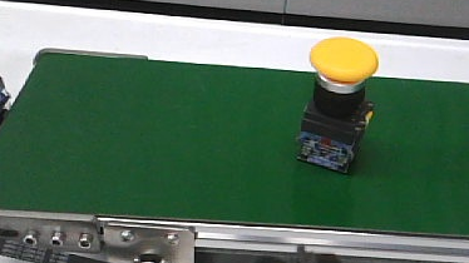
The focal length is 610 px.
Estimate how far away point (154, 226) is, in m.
0.337
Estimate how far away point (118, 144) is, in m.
0.379
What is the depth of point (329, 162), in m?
0.374
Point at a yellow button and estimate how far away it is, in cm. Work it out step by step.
Pixel: (342, 59)
Edges: (310, 60), (378, 60)
Size in pixels = 378 - 310 = 68 px
Actual size: about 3.7 cm
Distance = focal length * actual size / size in pixels = 610 * 3.7 / 68 = 33.2 cm
